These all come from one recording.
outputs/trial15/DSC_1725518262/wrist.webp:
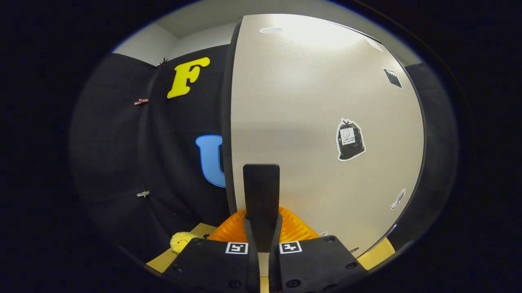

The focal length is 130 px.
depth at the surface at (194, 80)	0.61 m.
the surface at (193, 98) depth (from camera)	0.62 m.
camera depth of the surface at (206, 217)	0.70 m.
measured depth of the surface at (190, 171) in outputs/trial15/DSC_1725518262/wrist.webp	0.67 m.
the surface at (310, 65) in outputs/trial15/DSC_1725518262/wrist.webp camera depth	0.13 m.
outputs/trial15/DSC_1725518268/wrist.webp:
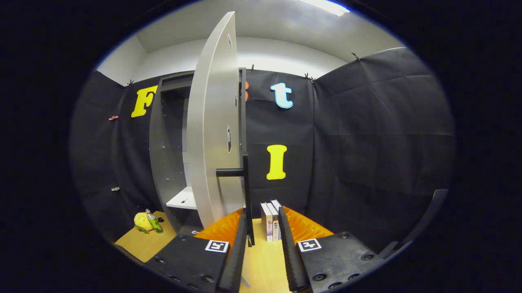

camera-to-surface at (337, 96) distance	0.81 m.
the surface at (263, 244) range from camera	0.55 m.
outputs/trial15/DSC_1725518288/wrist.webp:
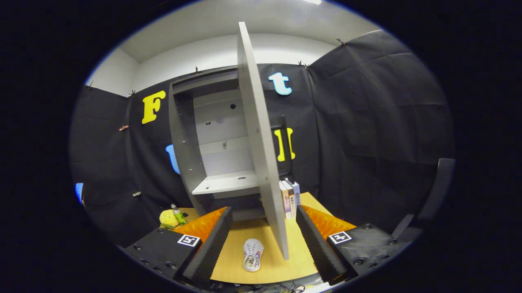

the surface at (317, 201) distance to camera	0.81 m.
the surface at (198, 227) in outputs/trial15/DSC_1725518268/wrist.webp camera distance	0.54 m.
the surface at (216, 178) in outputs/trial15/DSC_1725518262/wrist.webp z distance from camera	0.66 m.
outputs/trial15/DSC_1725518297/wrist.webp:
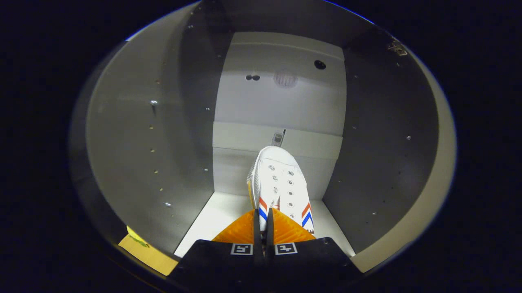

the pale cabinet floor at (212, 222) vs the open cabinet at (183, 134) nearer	The open cabinet.
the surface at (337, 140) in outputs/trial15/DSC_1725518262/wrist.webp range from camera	0.14 m.
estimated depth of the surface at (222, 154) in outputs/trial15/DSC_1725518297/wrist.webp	0.34 m.
